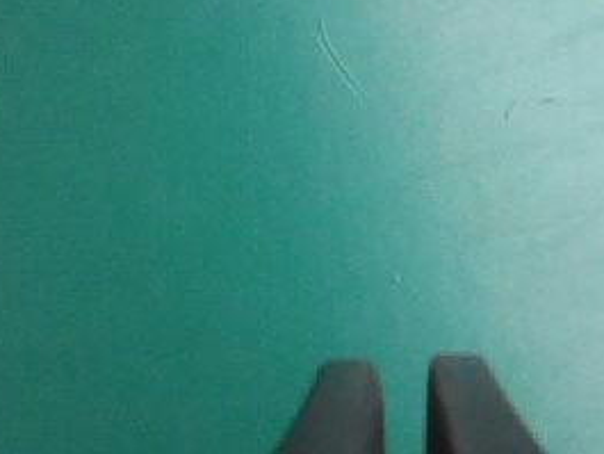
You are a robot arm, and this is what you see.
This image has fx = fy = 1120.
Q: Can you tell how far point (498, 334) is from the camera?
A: 0.224 meters.
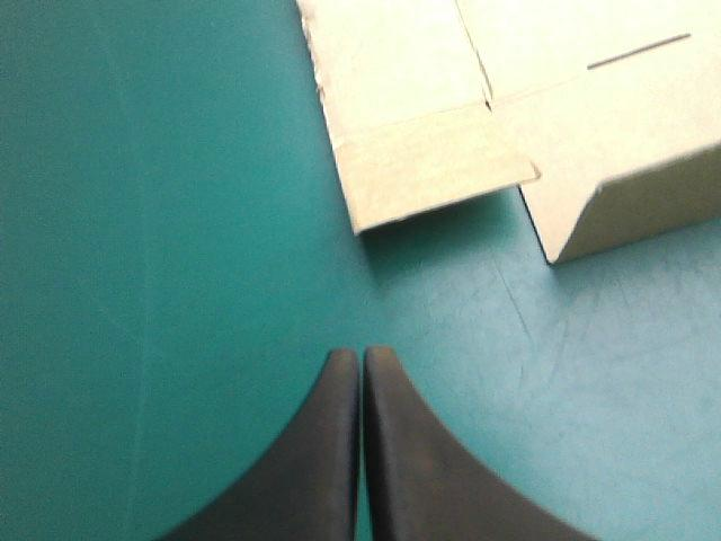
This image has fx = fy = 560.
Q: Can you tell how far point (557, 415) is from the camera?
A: 0.276 meters.
